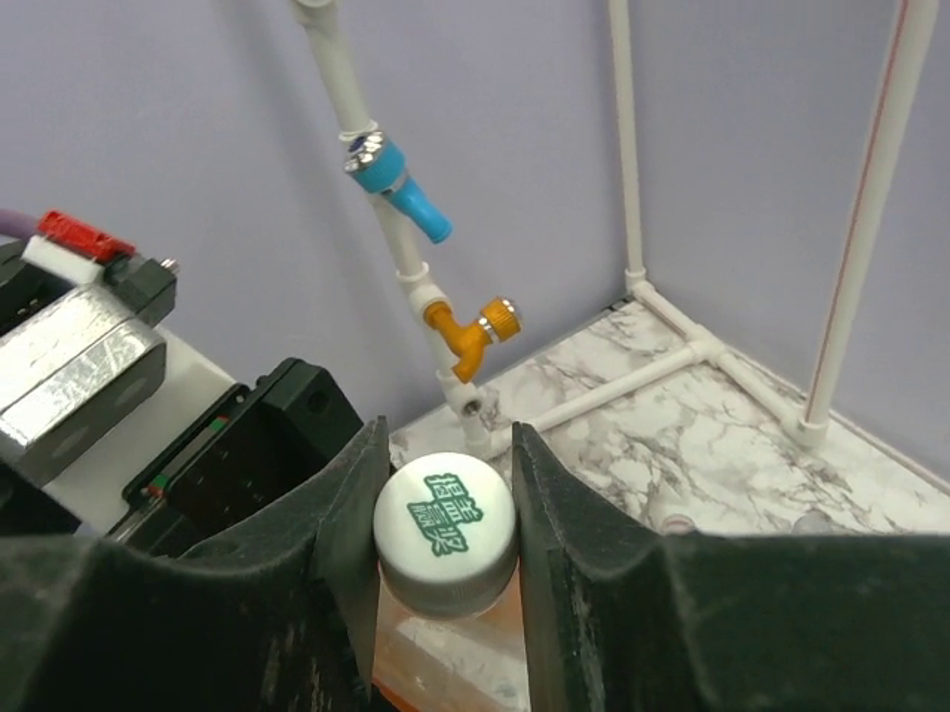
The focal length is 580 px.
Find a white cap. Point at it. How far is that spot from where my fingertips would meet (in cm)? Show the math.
Where the fingertips would meet: pixel (456, 436), depth ~ 14.9 cm
White cap: pixel (443, 519), depth ~ 11.4 cm
Forward = object depth - fingertip depth = 11.4 - 14.9 = -3.5 cm
Right of the fingertips ~ -0.1 cm
Down from the fingertips ~ 1.2 cm
Total distance = sqrt(forward**2 + right**2 + down**2) = sqrt((-3.5)**2 + (-0.1)**2 + 1.2**2) = 3.7 cm
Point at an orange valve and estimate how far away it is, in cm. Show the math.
Location: (496, 325)
Edge pixels: (448, 344), (514, 305)
Apparent size = sqrt((514 - 448)**2 + (344 - 305)**2) = 77 px
Actual size ~ 7.1 cm
Depth = focal length * actual size / apparent size = 580 * 7.1 / 77 = 53.5 cm
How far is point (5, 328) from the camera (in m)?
0.135
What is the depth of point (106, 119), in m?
0.532
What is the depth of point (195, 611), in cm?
4.9
